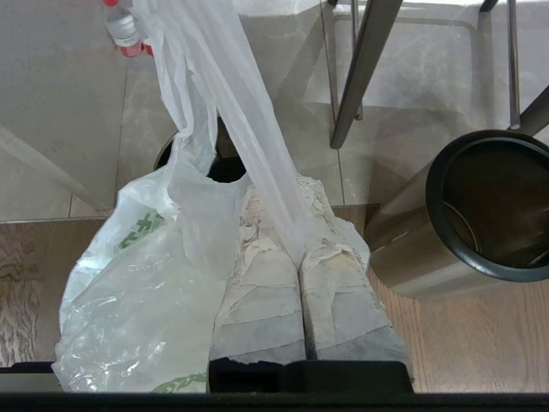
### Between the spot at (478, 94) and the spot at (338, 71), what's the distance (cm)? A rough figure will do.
approximately 34 cm

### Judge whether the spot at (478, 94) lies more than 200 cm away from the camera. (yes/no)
no

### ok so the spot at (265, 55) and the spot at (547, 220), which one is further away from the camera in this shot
the spot at (265, 55)

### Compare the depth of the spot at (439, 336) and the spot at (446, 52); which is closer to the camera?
the spot at (439, 336)

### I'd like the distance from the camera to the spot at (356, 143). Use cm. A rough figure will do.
approximately 86 cm

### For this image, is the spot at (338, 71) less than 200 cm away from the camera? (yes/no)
yes

